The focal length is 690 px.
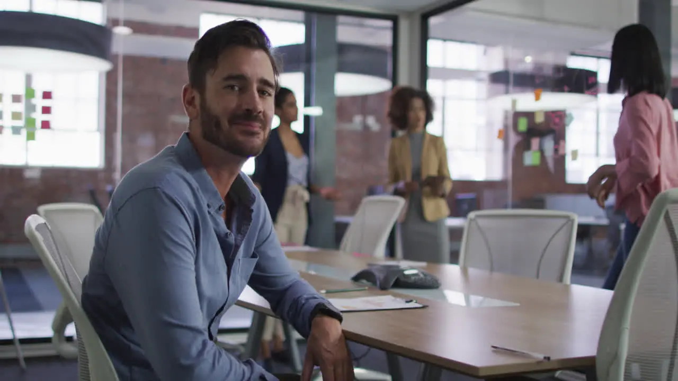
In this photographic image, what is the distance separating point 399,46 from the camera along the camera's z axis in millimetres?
6367

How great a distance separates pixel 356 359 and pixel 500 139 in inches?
80.5

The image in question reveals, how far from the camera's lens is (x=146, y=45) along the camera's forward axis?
521cm

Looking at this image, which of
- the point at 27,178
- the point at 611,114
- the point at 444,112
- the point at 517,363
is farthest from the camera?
the point at 444,112

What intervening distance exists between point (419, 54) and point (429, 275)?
4.36m

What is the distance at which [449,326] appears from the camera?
1.56m

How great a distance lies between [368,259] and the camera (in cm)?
320

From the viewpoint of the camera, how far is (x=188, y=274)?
4.25ft

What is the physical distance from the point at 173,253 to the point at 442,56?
507cm

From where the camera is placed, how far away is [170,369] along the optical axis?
1.26m

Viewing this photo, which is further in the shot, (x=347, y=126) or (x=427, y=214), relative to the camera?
(x=347, y=126)

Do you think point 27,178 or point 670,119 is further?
point 27,178

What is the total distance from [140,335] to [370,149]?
16.4 ft

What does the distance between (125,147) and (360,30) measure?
2.35 m

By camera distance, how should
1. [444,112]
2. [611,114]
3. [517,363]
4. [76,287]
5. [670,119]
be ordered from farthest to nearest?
[444,112]
[611,114]
[670,119]
[76,287]
[517,363]

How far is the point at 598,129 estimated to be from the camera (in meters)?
4.20

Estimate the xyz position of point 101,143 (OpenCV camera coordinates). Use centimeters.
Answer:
(-175, -35, 508)

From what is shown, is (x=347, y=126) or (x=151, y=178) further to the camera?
(x=347, y=126)

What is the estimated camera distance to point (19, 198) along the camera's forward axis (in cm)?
486

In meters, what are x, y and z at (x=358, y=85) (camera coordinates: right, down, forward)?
(0.17, -0.93, 6.14)

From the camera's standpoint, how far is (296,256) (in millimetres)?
3354

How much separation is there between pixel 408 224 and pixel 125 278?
366cm

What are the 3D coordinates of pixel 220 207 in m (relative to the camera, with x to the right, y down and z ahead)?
(-0.26, 0.04, 1.49)
